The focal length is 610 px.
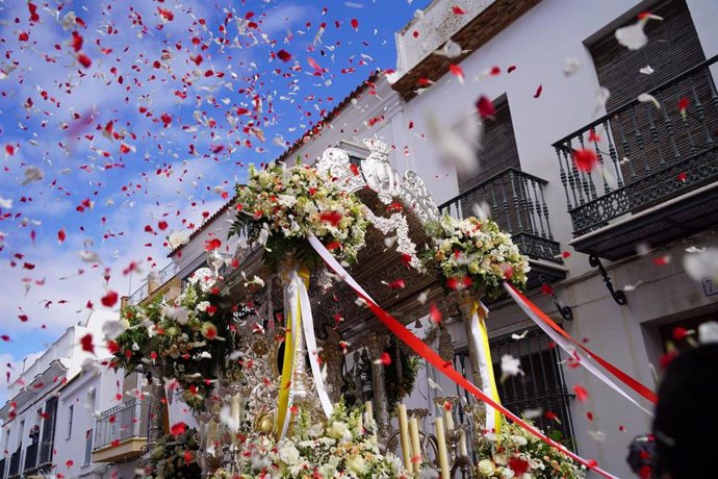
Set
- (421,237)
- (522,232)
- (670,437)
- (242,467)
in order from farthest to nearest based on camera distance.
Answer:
(522,232) → (421,237) → (242,467) → (670,437)

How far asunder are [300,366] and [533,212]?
481cm

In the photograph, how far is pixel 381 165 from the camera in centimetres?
612

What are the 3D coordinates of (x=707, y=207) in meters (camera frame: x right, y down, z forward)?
(3.69, -0.34, 6.47)

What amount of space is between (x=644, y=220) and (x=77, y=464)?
23.6 meters

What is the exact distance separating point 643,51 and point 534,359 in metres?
4.49

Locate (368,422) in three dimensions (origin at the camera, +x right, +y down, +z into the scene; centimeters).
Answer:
(8, 145, 486)

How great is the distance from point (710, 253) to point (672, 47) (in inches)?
268

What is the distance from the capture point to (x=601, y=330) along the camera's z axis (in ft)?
25.5

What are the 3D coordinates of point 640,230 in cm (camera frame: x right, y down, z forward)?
(319, -10, 693)

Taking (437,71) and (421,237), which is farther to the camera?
(437,71)

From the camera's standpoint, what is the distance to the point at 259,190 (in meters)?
5.32

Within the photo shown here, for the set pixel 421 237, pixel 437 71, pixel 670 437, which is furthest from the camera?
pixel 437 71

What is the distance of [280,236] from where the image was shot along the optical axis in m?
5.20

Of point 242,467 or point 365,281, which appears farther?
point 365,281

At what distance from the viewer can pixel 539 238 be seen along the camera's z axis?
8.23 metres

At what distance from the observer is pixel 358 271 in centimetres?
709

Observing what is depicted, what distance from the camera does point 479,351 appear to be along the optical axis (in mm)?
5973

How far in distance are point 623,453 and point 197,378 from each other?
5.08 m

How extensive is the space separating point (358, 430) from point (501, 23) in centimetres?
783

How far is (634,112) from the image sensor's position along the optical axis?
24.1ft

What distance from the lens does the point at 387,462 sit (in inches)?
173
